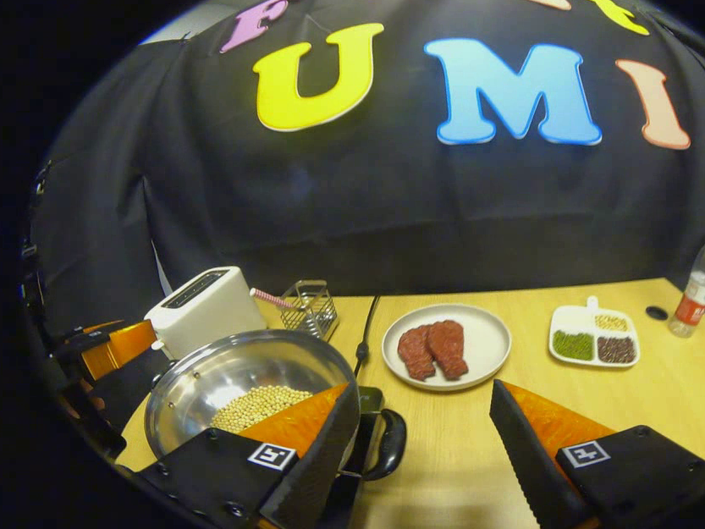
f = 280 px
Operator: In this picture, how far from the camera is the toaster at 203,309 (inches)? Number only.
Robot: 16.1
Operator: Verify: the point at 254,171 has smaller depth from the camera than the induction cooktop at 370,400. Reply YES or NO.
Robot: NO
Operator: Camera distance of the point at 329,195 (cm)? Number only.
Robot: 58.3
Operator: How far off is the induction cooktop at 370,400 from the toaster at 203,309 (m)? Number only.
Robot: 0.318
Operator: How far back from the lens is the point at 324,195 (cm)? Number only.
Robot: 58.8
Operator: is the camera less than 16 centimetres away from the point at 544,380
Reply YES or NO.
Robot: NO
